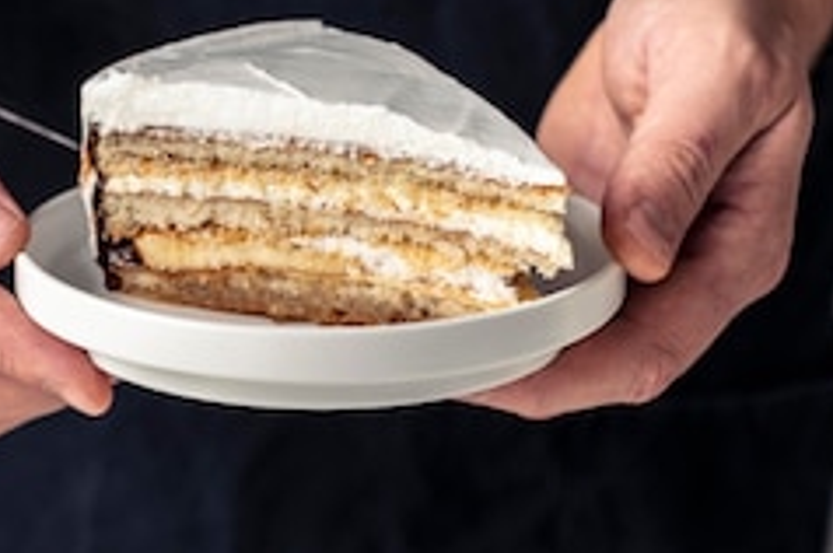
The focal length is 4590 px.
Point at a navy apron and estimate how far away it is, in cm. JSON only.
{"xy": [211, 502], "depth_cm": 162.1}
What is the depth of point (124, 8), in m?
1.58
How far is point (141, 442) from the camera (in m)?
1.62
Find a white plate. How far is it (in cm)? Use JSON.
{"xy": [302, 351], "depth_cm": 124.8}
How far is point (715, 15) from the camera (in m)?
1.39
